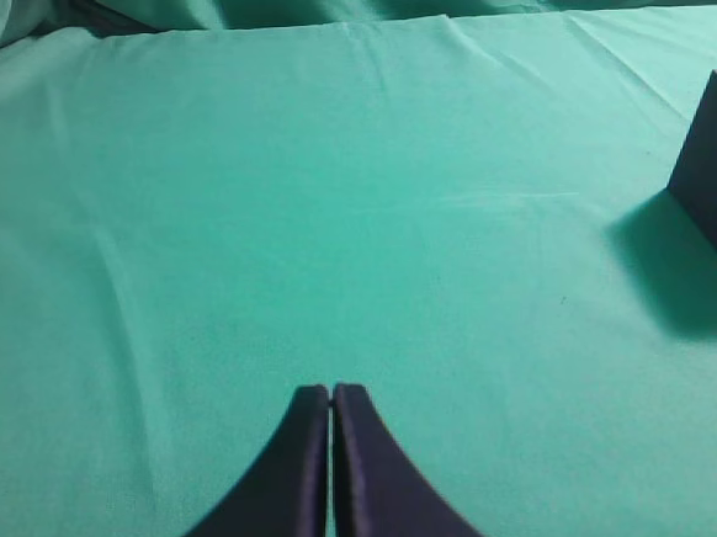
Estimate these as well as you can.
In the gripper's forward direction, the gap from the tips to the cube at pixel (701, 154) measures 25.9 centimeters.
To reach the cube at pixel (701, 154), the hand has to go right.
